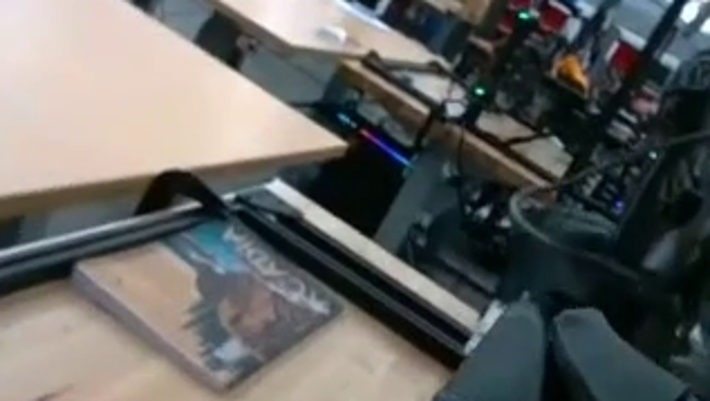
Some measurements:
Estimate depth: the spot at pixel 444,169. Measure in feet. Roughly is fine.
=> 8
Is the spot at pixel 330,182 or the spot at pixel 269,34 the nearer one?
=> spot at pixel 269,34
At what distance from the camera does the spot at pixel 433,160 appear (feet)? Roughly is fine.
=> 8
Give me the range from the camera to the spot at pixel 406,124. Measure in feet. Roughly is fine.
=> 8
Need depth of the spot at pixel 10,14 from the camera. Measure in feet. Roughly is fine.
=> 4
